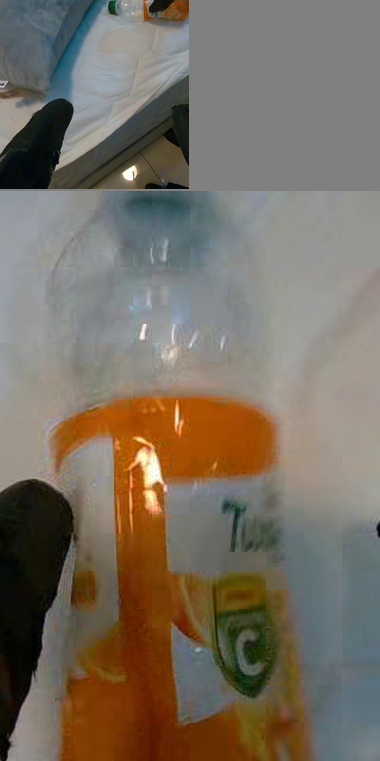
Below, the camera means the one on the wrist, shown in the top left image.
The z-distance from the camera to the bottle at <152, 8> is 35 centimetres.
The scene depth at pixel <0, 138> is 34 centimetres.
Measured in 3D, the distance from pixel <130, 58> to the bottle at <152, 8> is 13 centimetres.
The estimated depth of pixel <130, 58> from the camera is 34 centimetres.
From the viewpoint of this photo, pixel <134, 82> is 33 centimetres away.
The distance between the lens and pixel <112, 131> is 32 centimetres.
